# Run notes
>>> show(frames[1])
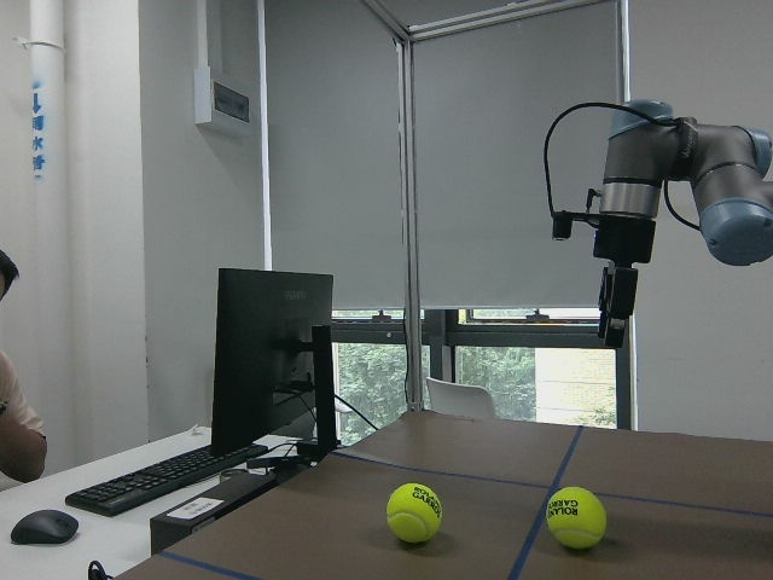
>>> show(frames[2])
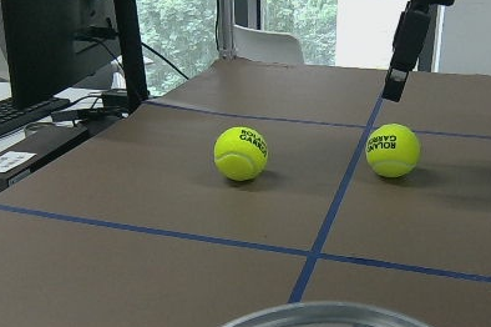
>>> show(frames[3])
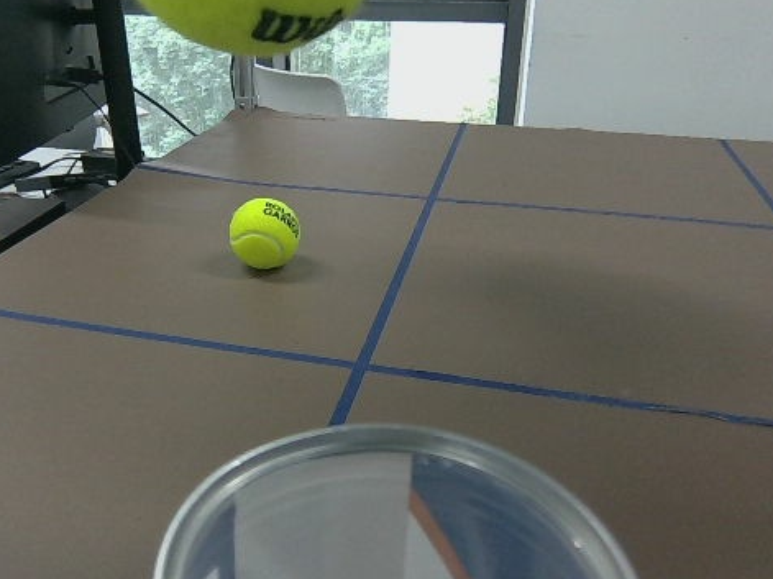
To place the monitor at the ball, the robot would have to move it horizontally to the right in the image.
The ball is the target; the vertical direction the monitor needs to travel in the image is down.
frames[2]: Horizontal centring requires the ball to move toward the left.
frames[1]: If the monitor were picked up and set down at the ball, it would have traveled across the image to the right.
